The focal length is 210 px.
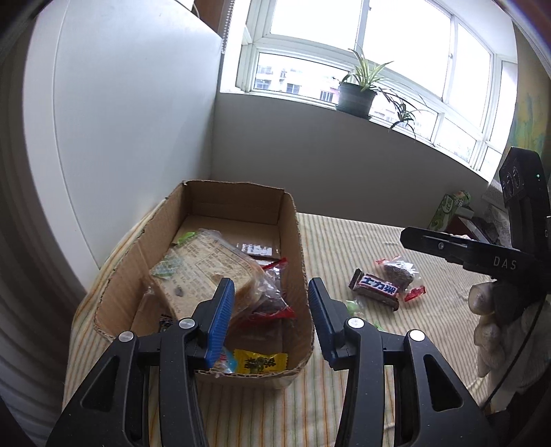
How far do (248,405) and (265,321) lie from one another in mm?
81

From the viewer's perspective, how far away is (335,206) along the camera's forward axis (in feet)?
2.779

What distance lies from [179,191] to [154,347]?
261 mm

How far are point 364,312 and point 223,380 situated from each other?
0.611ft

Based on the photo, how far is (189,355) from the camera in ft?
0.207

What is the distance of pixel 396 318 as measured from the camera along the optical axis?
225 mm

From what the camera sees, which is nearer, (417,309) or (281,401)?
(281,401)

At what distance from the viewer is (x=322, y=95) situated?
4.051 ft

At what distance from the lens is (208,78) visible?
0.474 m

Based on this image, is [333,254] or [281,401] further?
[333,254]

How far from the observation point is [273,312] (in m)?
0.175

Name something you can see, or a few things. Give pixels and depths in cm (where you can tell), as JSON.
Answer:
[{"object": "yellow candy packet", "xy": [260, 364], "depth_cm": 15.3}, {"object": "clear-wrapped sandwich bread pack", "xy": [203, 272]}]

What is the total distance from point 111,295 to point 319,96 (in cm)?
154.3

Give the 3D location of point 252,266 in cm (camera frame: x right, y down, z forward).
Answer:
(-1.6, 3.2, 17.7)

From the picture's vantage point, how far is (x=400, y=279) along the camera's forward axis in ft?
0.855

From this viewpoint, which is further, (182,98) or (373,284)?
(182,98)

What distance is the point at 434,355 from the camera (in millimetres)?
49

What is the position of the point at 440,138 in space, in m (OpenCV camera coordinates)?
(1.477, -0.795, 1.284)
